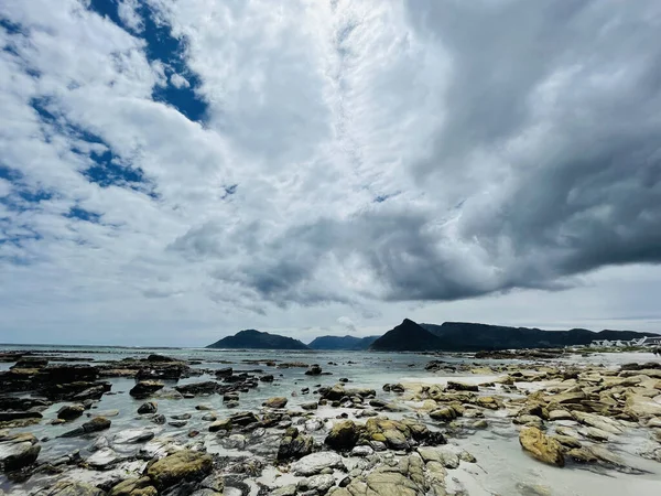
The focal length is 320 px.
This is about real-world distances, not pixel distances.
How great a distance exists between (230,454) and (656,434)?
73.5 ft

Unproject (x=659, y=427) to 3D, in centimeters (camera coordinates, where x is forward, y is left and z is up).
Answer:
(1861, -1935, -1053)

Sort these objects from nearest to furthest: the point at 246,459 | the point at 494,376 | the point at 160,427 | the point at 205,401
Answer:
the point at 246,459 → the point at 160,427 → the point at 205,401 → the point at 494,376

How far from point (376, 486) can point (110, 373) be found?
57.7m

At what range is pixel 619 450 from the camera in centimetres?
1500

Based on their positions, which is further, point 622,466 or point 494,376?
point 494,376

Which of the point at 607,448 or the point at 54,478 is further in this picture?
the point at 607,448

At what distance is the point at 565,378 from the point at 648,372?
8.57 m

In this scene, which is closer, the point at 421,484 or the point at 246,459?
the point at 421,484

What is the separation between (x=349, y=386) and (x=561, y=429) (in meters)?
27.5

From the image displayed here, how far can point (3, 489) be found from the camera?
1166 cm

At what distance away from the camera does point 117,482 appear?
1192 cm

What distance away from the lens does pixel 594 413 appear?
21.6 meters

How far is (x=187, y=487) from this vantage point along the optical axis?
1149cm

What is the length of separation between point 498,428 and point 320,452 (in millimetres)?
12055

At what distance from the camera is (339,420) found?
22047 millimetres

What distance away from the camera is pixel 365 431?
16844 mm

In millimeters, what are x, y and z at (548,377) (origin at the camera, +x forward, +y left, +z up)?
(44844, -30850, -18354)

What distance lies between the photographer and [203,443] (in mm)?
16562

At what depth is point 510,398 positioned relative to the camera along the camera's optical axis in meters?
30.0

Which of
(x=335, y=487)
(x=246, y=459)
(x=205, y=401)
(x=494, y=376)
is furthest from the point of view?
(x=494, y=376)

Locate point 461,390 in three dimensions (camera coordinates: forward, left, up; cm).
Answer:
(3472, -1433, -1566)

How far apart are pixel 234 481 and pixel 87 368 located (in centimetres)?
4465
